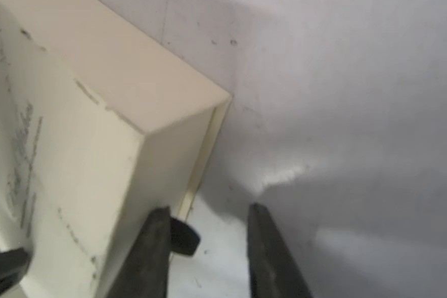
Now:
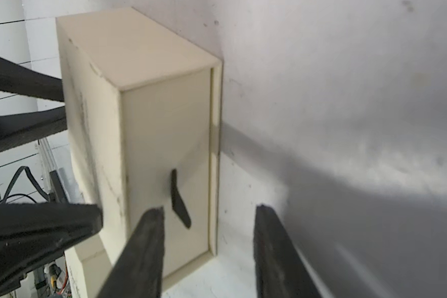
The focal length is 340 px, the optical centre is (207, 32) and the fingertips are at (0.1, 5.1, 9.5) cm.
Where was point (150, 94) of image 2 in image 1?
[168, 135]
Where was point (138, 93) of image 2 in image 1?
[159, 137]
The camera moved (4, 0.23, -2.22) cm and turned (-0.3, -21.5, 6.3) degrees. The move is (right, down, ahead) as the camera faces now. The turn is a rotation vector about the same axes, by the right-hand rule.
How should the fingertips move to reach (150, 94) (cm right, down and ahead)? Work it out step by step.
Match in image 1: (168, 135)
Lens distortion: small
With the camera's turn undone = (168, 135) rotated by (0.3, 21.5, -6.3) degrees = (310, 133)
Parallax in x = 310 − 150 = 160 px
Pixels from centre = 310 − 207 = 103 px
Depth = (focal length × move right − pixels from centre × move ahead) ÷ parallax = (340 × 4 − 103 × (-2.22)) ÷ 160 = (1360 − (-228.66)) ÷ 160 = 1588.66 ÷ 160 = 9.9 cm
Right of the camera = (x − centre x) × depth ÷ focal length = (150 − 207) × 9.9 ÷ 340 = -1.7 cm
Down from the camera = (y − centre y) × depth ÷ focal length = (94 − 32) × 9.9 ÷ 340 = 1.8 cm
Offset = (right, down, depth) − fingertips = (-1.7, 1.8, 9.9) − (0.1, 5.1, 9.5) = (-1.8, -3.3, 0.4) cm
Between the fingers? no
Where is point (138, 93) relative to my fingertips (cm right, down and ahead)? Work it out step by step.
Match in image 1: (159, 137)
Lens distortion: small
With the camera's turn undone = (159, 137) rotated by (0.3, 21.5, -6.3) degrees = (300, 135)
Parallax in x = 300 − 138 = 162 px
Pixels from centre = 300 − 207 = 93 px
Depth = (focal length × move right − pixels from centre × move ahead) ÷ parallax = (340 × 4 − 93 × (-2.22)) ÷ 162 = (1360 − (-206.46)) ÷ 162 = 1566.46 ÷ 162 = 9.7 cm
Right of the camera = (x − centre x) × depth ÷ focal length = (138 − 207) × 9.7 ÷ 340 = -2.0 cm
Down from the camera = (y − centre y) × depth ÷ focal length = (93 − 32) × 9.7 ÷ 340 = 1.7 cm
Offset = (right, down, depth) − fingertips = (-2.0, 1.7, 9.7) − (0.1, 5.1, 9.5) = (-2.1, -3.4, 0.2) cm
Between the fingers? no
